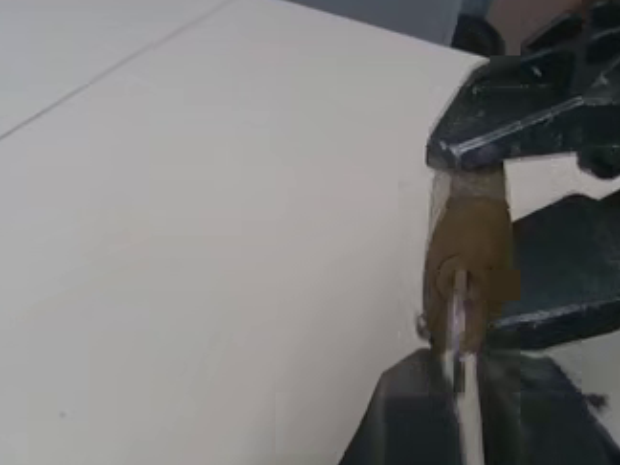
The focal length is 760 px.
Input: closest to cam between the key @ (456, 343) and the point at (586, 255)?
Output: The key @ (456, 343).
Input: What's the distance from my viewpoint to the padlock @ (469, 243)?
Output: 0.098 m.
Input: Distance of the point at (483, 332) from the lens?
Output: 0.096 m.
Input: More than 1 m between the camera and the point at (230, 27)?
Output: No.
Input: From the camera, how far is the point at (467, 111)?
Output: 0.102 m.
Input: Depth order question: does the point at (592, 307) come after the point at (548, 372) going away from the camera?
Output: Yes.
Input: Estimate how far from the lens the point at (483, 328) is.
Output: 0.096 m.
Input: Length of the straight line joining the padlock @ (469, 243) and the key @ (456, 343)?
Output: 0.014 m.
